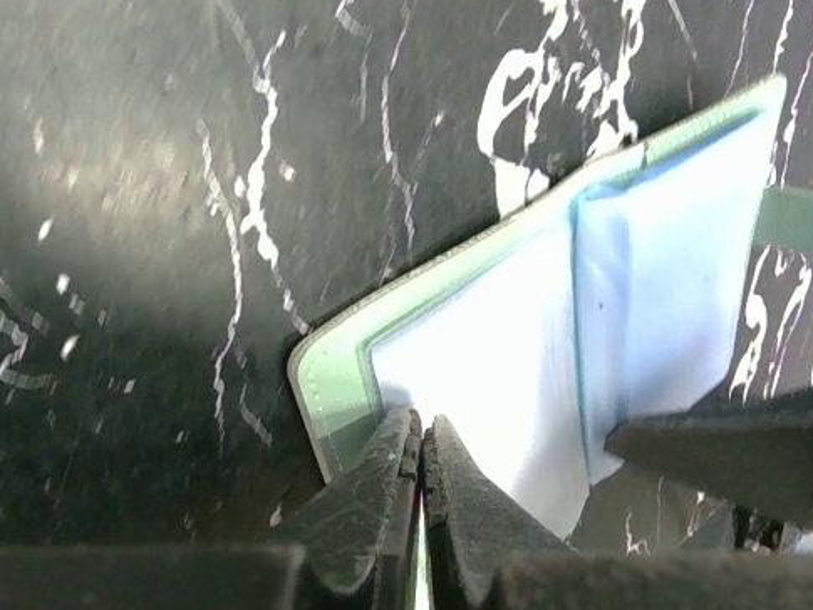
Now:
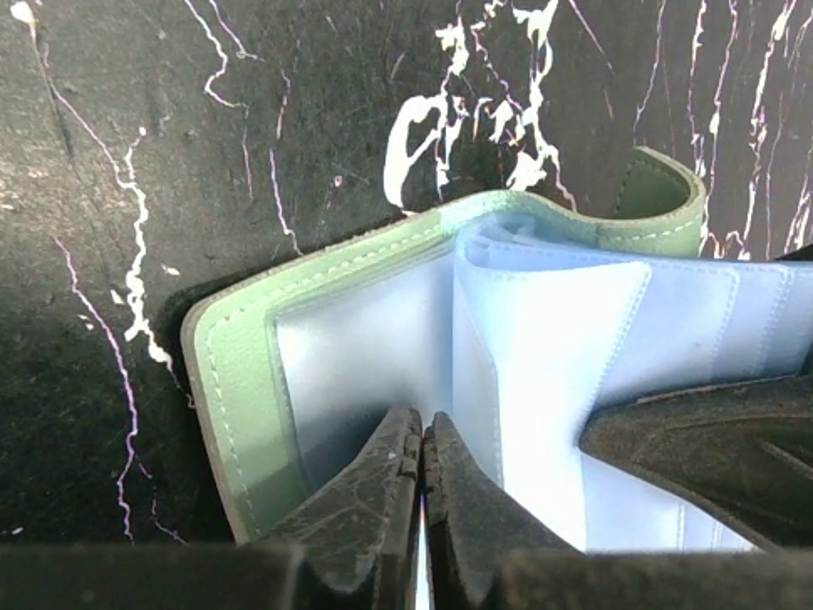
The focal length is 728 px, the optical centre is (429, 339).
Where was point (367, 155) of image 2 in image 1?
[467, 98]
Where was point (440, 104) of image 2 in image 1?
[536, 63]
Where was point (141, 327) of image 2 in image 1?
[256, 220]
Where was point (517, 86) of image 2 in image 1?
[607, 59]
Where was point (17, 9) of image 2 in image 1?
out of view
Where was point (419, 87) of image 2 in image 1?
[520, 42]
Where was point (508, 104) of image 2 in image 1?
[597, 74]
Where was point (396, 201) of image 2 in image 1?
[486, 151]
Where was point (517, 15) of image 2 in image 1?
out of view
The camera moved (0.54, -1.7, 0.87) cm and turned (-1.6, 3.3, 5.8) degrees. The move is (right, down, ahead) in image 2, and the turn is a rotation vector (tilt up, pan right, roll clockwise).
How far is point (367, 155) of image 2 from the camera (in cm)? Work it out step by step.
Match in image 1: (467, 98)
Lens distortion: small
Corrected for the turn = (467, 98) rotated by (1.6, -3.3, -5.8) degrees = (399, 75)
Shift in y = 75 − 155 = -80 px
Pixels from centre = 75 − 339 = -264 px
Depth = (focal length × move down − pixels from centre × move ahead) ÷ shift = (728 × (-1.7) − (-264) × 0.87) ÷ (-80) = (-1237.6 − (-229.68)) ÷ (-80) = -1007.92 ÷ (-80) = 12.6 cm
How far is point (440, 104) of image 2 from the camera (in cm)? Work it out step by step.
Match in image 1: (536, 63)
Lens distortion: small
Corrected for the turn = (536, 63) rotated by (1.6, -3.3, -5.8) degrees = (465, 34)
Shift in y = 34 − 104 = -70 px
Pixels from centre = 34 − 339 = -305 px
Depth = (focal length × move down − pixels from centre × move ahead) ÷ shift = (728 × (-1.7) − (-305) × 0.87) ÷ (-70) = (-1237.6 − (-265.35)) ÷ (-70) = -972.25 ÷ (-70) = 13.9 cm
